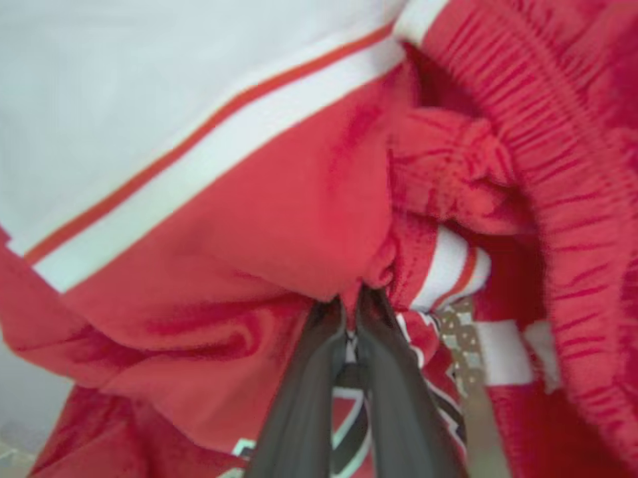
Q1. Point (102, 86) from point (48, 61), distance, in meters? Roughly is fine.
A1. Estimated: 0.02 meters.

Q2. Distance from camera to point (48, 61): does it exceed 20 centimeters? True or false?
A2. false

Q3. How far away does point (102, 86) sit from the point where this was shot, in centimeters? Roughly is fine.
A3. Estimated at 13 centimeters.

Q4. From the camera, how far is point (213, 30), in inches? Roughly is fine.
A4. About 5 inches.

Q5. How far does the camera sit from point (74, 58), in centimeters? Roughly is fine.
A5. Depth: 12 centimeters.

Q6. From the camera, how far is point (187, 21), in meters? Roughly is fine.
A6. 0.13 meters.

